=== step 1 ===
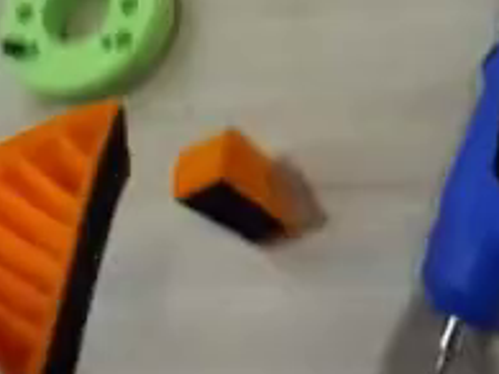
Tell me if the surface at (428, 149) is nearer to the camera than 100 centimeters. yes
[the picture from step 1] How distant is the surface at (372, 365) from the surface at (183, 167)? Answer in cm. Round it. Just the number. 11
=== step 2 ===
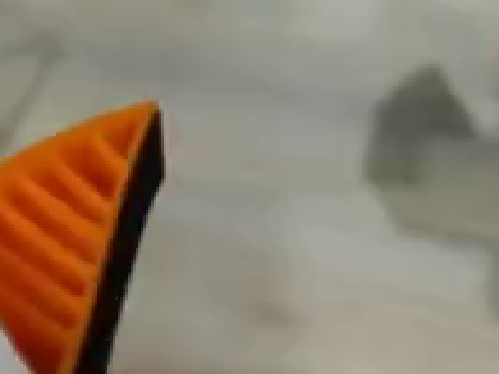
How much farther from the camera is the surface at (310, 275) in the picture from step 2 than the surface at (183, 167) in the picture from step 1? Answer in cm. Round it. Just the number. 7
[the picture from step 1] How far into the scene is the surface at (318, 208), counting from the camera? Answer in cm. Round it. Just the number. 41
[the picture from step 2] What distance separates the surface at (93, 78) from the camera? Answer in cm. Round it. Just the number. 44
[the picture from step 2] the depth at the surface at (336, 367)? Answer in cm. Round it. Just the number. 42
